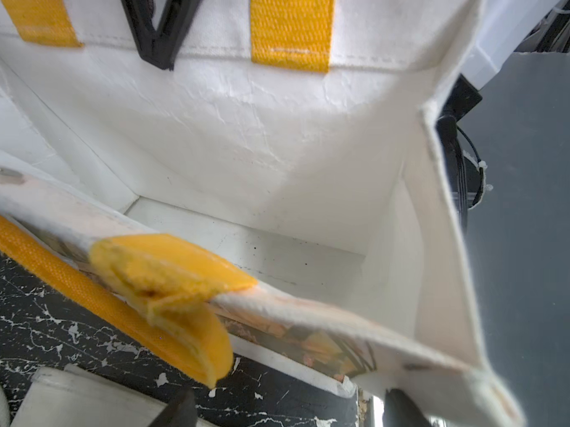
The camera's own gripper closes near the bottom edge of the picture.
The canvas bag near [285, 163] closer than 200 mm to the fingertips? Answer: yes
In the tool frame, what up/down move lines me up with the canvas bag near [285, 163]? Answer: 48 mm up
